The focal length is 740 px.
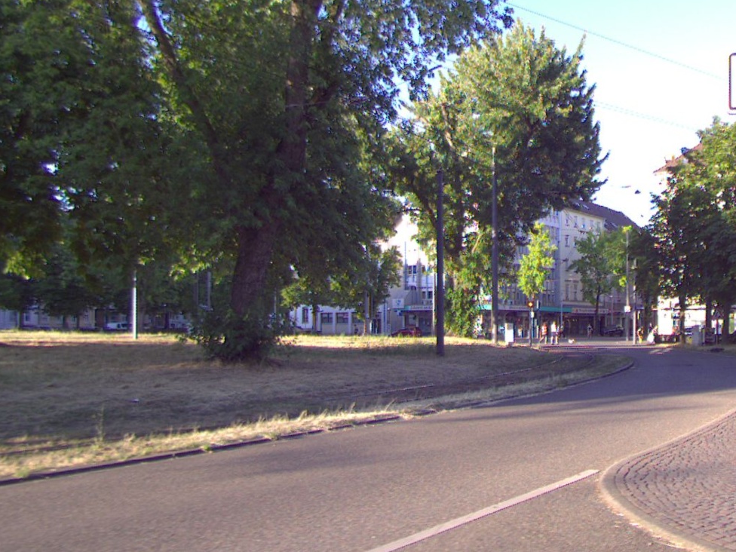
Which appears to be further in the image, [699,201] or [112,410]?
[699,201]

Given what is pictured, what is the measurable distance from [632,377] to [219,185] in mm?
10894

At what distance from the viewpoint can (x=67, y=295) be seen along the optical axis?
8137cm

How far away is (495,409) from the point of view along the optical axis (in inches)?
467

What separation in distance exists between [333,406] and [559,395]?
180 inches

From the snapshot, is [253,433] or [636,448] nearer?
[636,448]

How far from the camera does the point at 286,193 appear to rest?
17.0 metres

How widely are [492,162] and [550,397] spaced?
1085 inches

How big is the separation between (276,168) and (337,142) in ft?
6.55

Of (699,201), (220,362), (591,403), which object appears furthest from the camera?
(699,201)

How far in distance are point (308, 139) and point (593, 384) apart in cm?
923

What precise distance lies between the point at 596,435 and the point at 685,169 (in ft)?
123

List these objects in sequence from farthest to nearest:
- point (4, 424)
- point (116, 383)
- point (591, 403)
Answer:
point (116, 383)
point (591, 403)
point (4, 424)

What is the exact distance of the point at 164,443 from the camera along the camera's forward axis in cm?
910

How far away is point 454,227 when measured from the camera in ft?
156

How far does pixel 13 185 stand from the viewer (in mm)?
21154

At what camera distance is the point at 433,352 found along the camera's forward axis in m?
26.2

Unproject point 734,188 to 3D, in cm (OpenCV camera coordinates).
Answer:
(2065, -484, 3955)

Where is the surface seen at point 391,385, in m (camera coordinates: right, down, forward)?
(0.53, 2.32, 16.37)

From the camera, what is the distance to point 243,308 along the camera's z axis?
1960cm

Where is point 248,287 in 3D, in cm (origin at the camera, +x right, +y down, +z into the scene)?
(-295, 31, 1966)

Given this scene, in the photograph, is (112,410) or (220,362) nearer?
(112,410)

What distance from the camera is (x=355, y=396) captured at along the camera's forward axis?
14.5m
